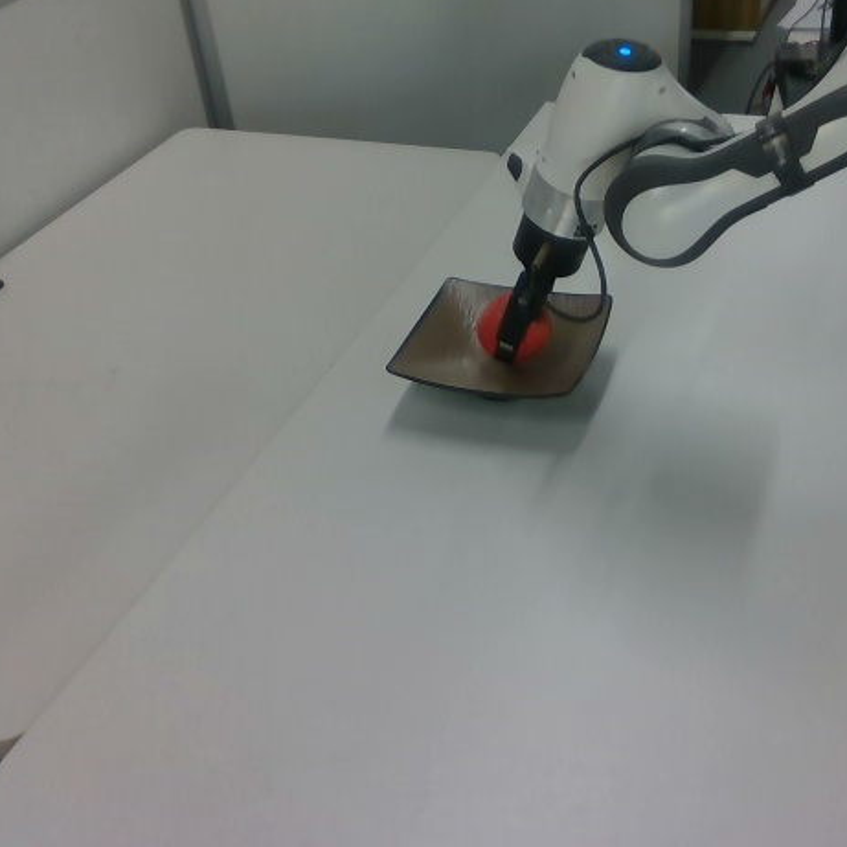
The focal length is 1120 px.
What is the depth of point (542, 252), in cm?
111.5
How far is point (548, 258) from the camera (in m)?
1.119
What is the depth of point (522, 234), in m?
1.126
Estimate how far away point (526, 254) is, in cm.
112.8
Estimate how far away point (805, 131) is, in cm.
89.4
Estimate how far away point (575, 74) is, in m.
1.003
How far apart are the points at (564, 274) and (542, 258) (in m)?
0.033
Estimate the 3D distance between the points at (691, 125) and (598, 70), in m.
0.099
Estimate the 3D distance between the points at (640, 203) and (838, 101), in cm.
17.5
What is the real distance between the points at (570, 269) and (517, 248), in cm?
5.8
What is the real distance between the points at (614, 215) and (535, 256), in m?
0.159
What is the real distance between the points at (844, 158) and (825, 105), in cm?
4.7
